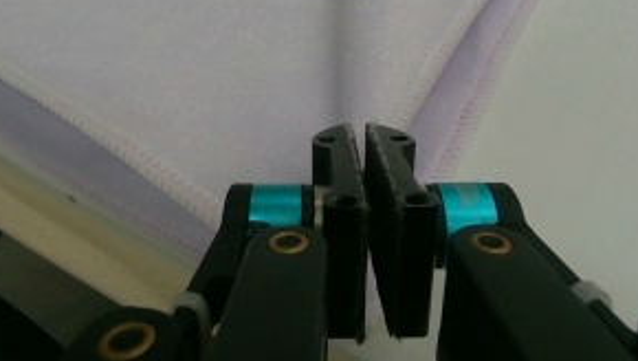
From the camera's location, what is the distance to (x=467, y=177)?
146 mm

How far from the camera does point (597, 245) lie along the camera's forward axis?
0.138 meters

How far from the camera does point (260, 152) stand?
0.450 ft

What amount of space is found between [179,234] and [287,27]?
8.3 cm

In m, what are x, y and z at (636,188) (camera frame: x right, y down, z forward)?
(0.095, 0.002, 0.145)

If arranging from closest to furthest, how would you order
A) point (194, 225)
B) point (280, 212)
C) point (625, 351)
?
point (625, 351), point (280, 212), point (194, 225)

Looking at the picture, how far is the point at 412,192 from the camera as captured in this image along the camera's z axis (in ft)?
0.261

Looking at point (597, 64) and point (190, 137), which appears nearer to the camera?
point (190, 137)

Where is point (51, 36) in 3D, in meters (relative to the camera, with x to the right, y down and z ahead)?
(-0.098, -0.053, 0.168)

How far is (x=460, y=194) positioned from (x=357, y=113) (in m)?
0.063

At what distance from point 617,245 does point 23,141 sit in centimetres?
18.6

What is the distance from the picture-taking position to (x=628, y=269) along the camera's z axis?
0.134 m

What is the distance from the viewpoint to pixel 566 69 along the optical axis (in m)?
0.166

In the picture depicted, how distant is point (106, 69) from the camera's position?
0.162m

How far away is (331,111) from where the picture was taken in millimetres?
144

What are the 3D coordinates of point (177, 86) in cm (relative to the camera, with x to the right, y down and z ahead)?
(-4.8, -3.2, 15.8)

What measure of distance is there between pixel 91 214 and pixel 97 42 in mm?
65

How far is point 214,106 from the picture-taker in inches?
5.97

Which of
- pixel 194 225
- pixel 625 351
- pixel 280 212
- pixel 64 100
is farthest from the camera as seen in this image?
pixel 64 100

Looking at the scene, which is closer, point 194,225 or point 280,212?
point 280,212

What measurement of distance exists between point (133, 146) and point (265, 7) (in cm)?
7.1

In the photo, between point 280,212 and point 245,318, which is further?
point 280,212

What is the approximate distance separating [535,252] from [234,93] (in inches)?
4.37
